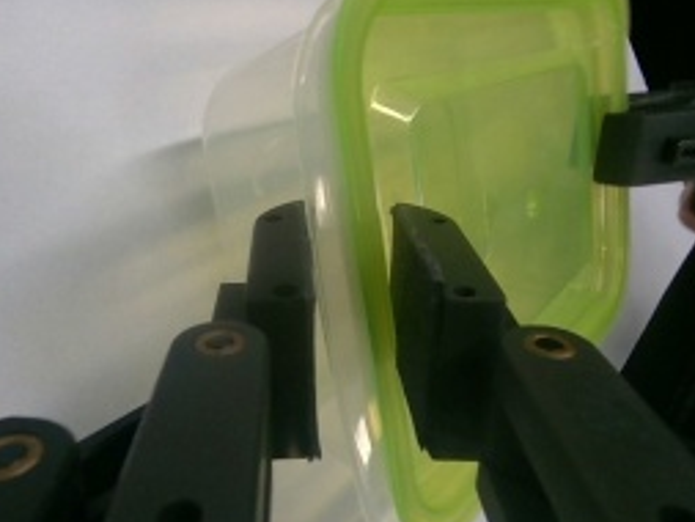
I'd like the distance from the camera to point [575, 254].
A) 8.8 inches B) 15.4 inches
A)
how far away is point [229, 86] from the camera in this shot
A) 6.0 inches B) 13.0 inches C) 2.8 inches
A)
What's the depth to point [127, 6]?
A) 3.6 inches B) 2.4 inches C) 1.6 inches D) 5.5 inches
D)
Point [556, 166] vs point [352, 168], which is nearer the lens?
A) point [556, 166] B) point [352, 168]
B)
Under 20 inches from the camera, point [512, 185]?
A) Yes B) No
A)
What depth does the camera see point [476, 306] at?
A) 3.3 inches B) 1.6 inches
A)
